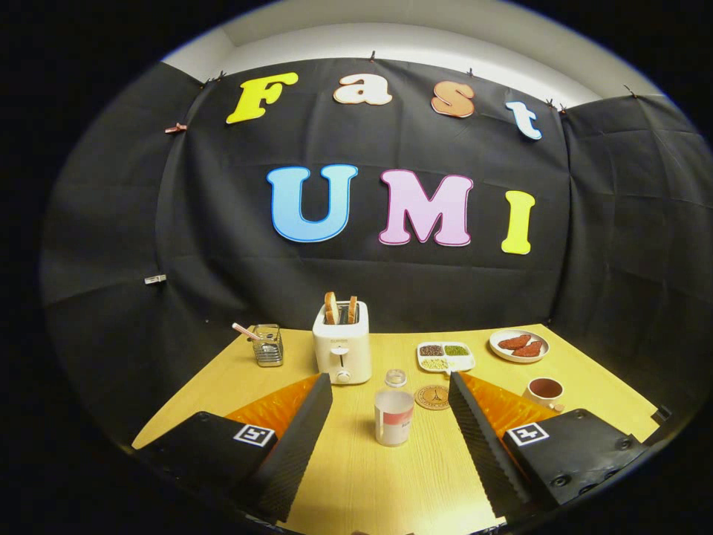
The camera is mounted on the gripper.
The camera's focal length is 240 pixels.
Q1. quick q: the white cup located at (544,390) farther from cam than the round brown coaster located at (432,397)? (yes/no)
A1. No

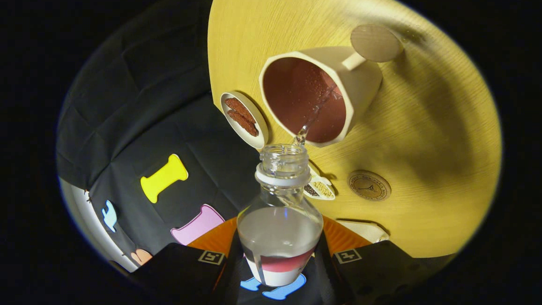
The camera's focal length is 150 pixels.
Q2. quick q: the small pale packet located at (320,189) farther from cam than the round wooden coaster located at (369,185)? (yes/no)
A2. Yes

